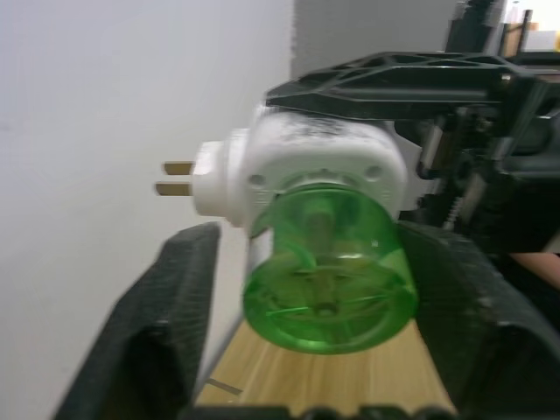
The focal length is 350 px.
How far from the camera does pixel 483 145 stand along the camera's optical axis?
101 mm

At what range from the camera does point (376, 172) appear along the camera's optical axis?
0.10m

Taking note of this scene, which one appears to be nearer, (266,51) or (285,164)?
(285,164)

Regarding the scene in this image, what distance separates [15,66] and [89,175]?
0.07m

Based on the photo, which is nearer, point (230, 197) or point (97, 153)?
point (230, 197)

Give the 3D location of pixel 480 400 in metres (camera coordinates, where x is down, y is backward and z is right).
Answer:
(0.037, -0.064, 0.039)

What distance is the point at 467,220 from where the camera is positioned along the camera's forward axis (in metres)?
0.11

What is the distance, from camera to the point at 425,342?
79 millimetres

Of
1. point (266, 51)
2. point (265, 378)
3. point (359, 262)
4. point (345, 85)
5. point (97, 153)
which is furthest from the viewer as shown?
point (266, 51)

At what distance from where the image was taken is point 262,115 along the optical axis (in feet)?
0.34

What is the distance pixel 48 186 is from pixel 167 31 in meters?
0.17

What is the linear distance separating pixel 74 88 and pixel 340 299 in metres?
0.20

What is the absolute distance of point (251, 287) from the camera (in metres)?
0.08

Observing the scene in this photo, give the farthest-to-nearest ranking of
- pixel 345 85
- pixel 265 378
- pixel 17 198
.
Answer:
pixel 265 378 → pixel 17 198 → pixel 345 85

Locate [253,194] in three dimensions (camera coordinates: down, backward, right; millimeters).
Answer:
(-3, -96, -6)

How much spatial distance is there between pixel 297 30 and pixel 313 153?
61.3 centimetres

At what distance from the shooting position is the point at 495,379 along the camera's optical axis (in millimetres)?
63

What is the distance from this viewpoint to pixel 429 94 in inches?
3.68

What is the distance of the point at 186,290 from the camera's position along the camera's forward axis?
6.6 cm

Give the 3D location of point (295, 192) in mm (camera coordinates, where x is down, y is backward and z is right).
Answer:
(-3, -87, 5)

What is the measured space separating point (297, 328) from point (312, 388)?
14.06 inches

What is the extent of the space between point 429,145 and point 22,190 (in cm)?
19.4

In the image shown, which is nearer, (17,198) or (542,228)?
(542,228)
